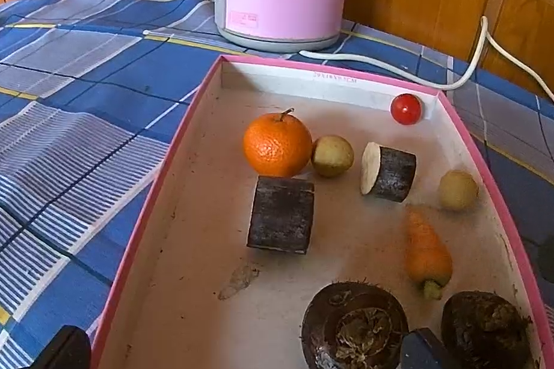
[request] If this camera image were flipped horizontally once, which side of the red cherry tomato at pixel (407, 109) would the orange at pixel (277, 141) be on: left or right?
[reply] right
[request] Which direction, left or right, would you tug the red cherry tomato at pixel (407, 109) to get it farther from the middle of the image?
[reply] right
